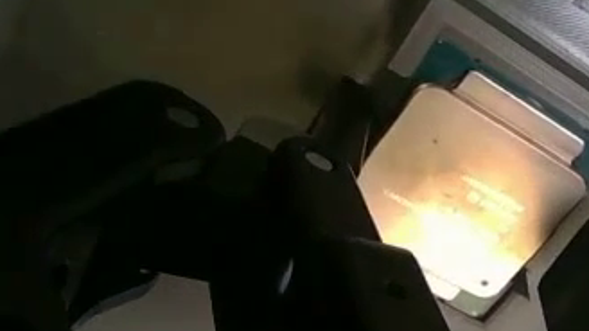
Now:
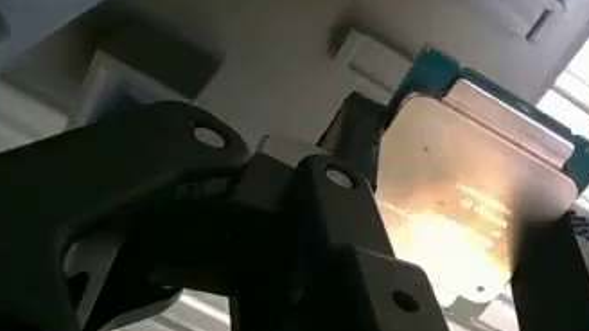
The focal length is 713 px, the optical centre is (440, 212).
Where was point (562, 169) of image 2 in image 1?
moved
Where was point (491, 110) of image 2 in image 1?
moved
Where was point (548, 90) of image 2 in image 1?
out of view
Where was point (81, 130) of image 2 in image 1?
on the gripper
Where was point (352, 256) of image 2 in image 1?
on the gripper
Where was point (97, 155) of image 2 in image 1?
on the gripper
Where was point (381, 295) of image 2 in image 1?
on the gripper
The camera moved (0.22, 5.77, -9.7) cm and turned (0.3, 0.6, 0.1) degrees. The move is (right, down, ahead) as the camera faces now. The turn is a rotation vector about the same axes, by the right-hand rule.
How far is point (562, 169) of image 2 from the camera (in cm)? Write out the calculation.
In image 1: it moved, so can't triangulate
Estimated depth ≈ 14.0 cm
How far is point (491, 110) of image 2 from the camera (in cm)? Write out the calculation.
In image 1: it moved, so can't triangulate
Estimated depth ≈ 13.3 cm
